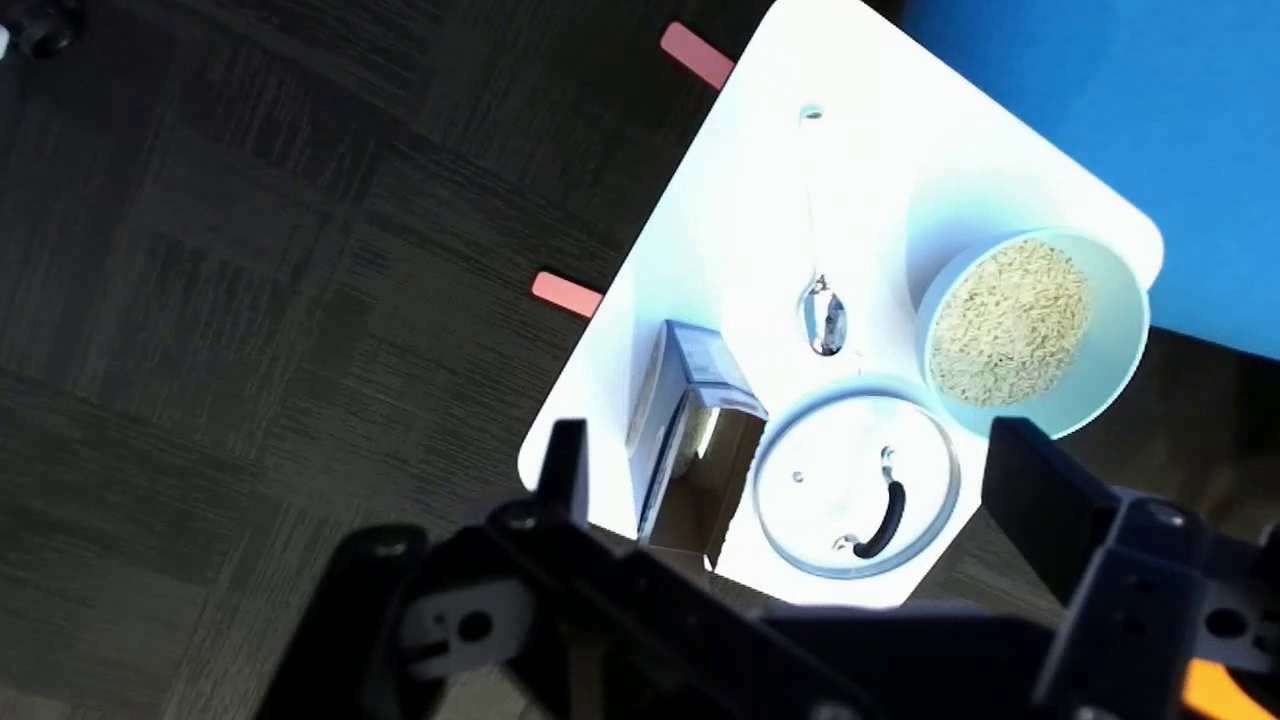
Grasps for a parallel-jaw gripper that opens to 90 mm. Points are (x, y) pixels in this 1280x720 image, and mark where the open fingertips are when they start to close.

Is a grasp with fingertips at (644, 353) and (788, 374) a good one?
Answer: No

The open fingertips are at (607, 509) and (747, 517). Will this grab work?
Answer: Yes

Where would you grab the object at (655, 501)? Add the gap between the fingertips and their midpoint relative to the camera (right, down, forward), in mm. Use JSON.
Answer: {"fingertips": [[636, 450], [751, 482]], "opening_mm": 74, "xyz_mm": [29, 62, 438]}

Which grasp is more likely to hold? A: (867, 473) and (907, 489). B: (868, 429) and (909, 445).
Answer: A

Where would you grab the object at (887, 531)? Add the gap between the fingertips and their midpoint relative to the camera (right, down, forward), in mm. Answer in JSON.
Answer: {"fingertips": [[847, 484], [909, 514]], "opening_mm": 57, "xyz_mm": [174, 102, 548]}

